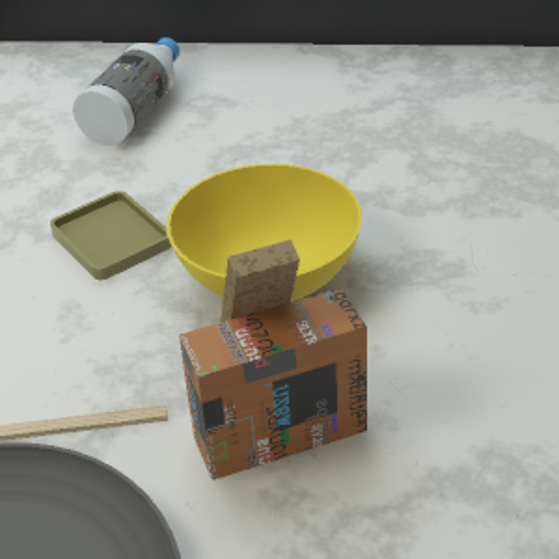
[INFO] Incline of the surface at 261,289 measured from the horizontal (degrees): 67
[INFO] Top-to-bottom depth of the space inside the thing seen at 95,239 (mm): 9
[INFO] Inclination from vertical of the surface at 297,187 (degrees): 21
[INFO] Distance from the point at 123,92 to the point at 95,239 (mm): 192
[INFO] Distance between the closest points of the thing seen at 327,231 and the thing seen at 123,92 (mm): 182
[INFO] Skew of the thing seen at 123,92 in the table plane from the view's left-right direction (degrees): 68
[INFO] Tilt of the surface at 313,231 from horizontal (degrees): 45
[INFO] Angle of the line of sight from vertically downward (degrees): 50
